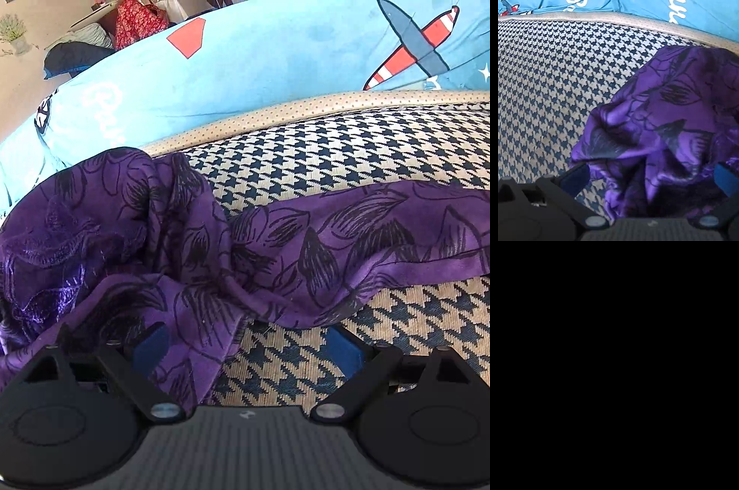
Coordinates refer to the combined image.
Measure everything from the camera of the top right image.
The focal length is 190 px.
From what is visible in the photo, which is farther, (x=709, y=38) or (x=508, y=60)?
(x=508, y=60)

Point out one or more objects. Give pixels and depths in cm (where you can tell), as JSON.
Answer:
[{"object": "purple cloth", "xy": [673, 122]}, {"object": "couch", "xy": [518, 86], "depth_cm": 40.4}, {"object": "blue cushion", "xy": [699, 6], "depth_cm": 33.2}]

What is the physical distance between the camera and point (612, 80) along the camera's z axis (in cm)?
35.2

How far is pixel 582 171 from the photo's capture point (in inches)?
5.17

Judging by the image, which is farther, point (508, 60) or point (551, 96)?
point (508, 60)

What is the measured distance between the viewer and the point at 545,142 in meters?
0.324

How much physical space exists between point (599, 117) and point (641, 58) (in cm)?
18.4

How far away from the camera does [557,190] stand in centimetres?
8.0

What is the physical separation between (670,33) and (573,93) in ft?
0.794

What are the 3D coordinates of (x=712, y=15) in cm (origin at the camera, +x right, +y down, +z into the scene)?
(19.3, -22.9, 33.1)

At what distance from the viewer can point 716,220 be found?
0.052 metres

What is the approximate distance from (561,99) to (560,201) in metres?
0.311

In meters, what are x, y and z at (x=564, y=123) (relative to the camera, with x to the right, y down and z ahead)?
(-0.097, 0.006, 0.335)

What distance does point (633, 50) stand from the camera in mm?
375

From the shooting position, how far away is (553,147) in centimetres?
31.8

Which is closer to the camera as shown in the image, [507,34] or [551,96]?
[551,96]

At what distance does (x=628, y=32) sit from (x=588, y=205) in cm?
36.0

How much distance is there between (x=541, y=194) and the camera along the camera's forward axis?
82 mm
